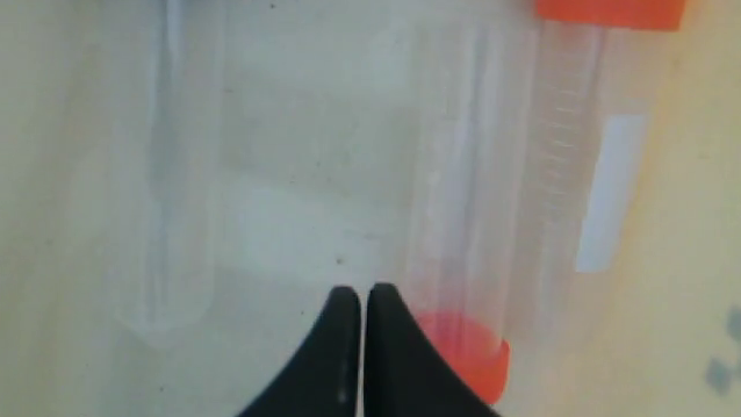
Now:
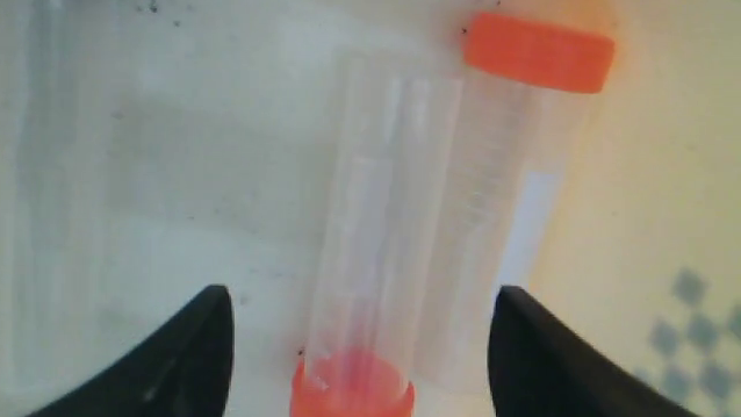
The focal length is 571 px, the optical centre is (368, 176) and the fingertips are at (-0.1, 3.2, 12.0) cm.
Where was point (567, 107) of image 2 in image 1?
[645, 46]
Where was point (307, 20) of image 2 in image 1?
out of view
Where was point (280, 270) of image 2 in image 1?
[372, 231]
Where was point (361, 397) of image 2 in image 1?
[457, 355]
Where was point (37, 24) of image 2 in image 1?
[161, 3]
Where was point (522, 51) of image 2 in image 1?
out of view
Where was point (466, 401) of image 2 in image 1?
[561, 359]
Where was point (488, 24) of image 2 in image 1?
out of view
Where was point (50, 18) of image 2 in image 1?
out of view
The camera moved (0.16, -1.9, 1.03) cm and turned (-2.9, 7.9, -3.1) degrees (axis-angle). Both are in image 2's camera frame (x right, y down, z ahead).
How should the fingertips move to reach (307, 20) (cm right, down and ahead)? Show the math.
In image 1: out of view, so can't triangulate
Estimated depth ≈ 14.4 cm
Right of the camera = (x - centre x) · depth / focal length = (307 - 368) · 14.4 / 571 = -1.5 cm
Down from the camera = (y - centre y) · depth / focal length = (20 - 176) · 14.4 / 571 = -3.9 cm
From the fingertips = (right, down, depth) - fingertips = (-1.5, -3.9, 14.4) - (-0.1, 3.2, 12.0) = (-1.4, -7.1, 2.4) cm
If I closed now, would that point be between the fingertips? no
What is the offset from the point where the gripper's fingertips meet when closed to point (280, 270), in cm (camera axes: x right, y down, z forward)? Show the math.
In image 1: (372, 231)
Lens distortion: small
Corrected for the turn = (372, 231) rotated by (2.9, -7.9, 3.1) degrees = (291, 200)
Shift in y = 200 - 270 = -70 px
Pixels from centre = 200 - 176 = 24 px
Depth = (focal length · move down - pixels from centre · move ahead) / shift = (571 · (-1.9) - 24 · 1.03) / (-70) = (-1084.9 - 24.72) / (-70) = -1109.62 / (-70) = 15.9 cm
Right of the camera = (x - centre x) · depth / focal length = (280 - 368) · 15.9 / 571 = -2.5 cm
Down from the camera = (y - centre y) · depth / focal length = (270 - 176) · 15.9 / 571 = 2.6 cm
From the fingertips = (right, down, depth) - fingertips = (-2.5, 2.6, 15.9) - (-0.1, 3.2, 12.0) = (-2.4, -0.6, 3.9) cm
If I closed now, would that point be between the fingertips? no
